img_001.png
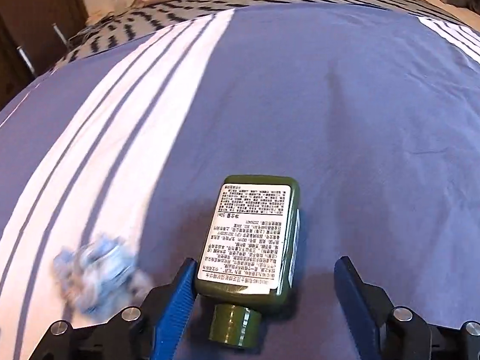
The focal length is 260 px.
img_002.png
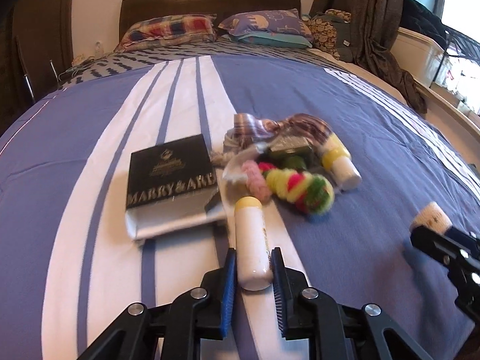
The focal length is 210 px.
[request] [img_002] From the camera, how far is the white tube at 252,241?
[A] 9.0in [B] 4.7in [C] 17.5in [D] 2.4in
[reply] B
